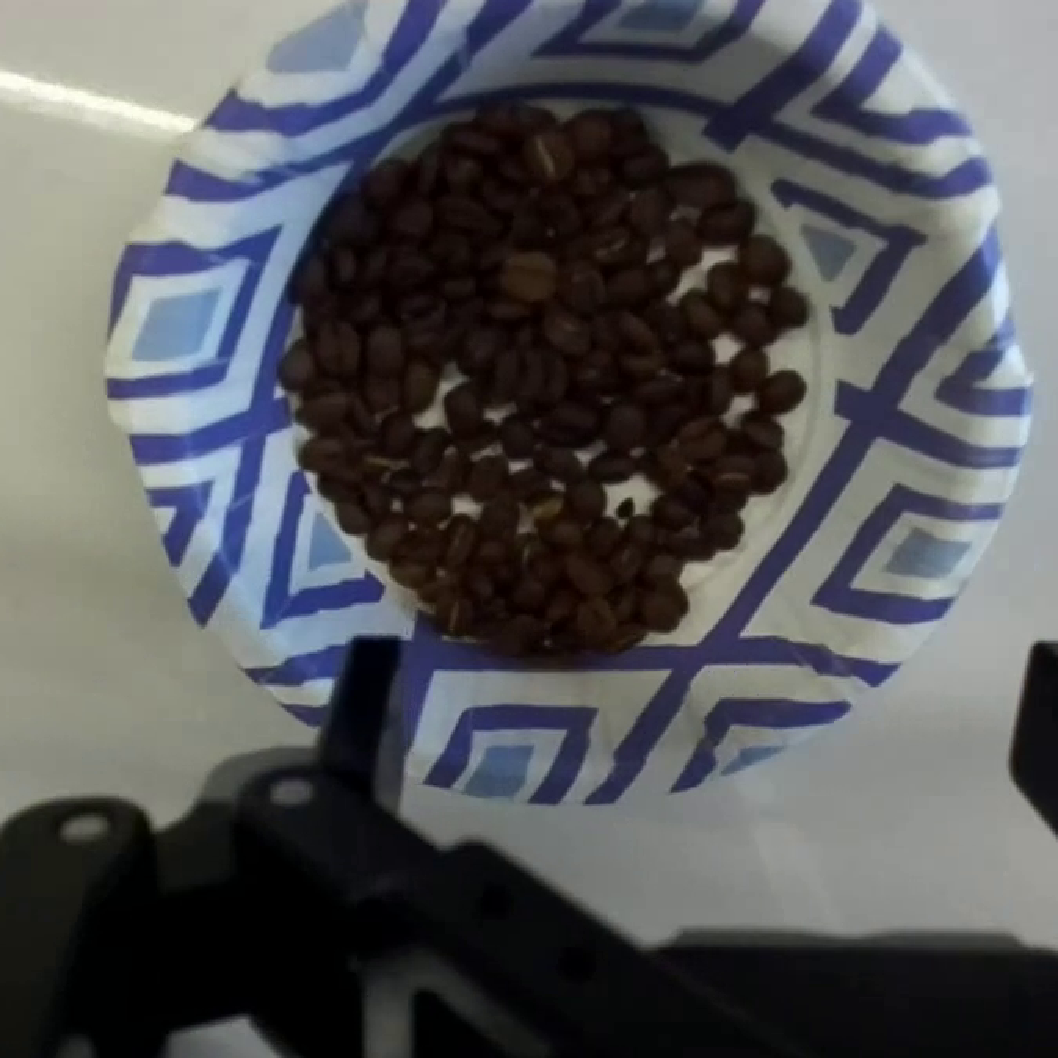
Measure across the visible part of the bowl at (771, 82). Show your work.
Actual size ≈ 15.0 cm
Opposite edges: (110, 398), (1030, 398)
Apparent size = 1030 - 110 = 920 px
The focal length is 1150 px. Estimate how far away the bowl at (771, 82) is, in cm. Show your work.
Depth = focal length × actual size / apparent size = 1150 × 15.0 / 920 = 18.8 cm
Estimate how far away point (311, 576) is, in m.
0.217
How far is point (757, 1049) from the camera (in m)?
0.073
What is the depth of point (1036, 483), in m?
0.235
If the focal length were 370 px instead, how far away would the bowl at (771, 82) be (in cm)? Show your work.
Depth = focal length × actual size / apparent size = 370 × 15.0 / 920 = 6.0 cm
